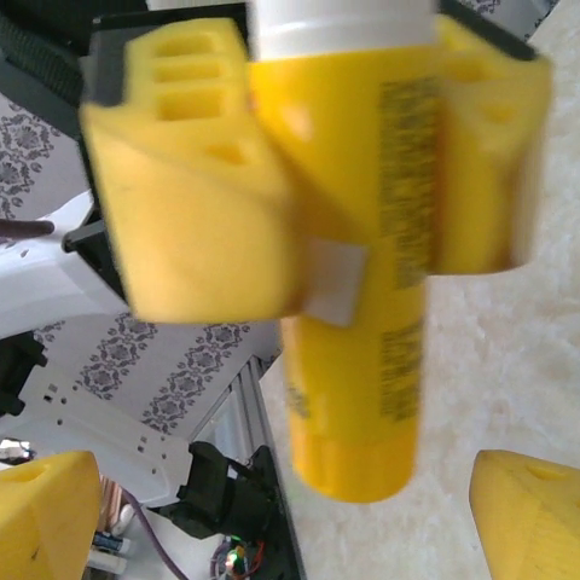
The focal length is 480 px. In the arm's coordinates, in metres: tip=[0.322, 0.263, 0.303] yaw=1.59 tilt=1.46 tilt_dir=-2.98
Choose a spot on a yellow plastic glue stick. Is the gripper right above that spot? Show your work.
Yellow plastic glue stick: pixel (343, 71)
Where the gripper would land: right of the picture
Error right in the picture: about 0.060 m (measured parallel to the ground, though from here the point appears left of the landing spot)
Error up in the picture: about 0.007 m
Picture right, in the arm's axes = (cos(yaw), sin(yaw)) = (cos(1.59), sin(1.59)) = (-0.019, 1.000)
Picture up, in the arm's axes = (-sin(yaw), cos(yaw)) = (-1.000, -0.019)
Move = error right * picture right + error up * picture up = 0.060 * (-0.019, 1.000) + 0.007 * (-1.000, -0.019) = (-0.008, 0.060) m
Target = tip + move = (0.322, 0.263) + (-0.008, 0.060) = (0.314, 0.323) m
Distance to move = sqrt((-0.008)^2 + 0.060^2) = 0.061 m
Lined up (within 0.02 m)? 0.061 >= 0.02, so no
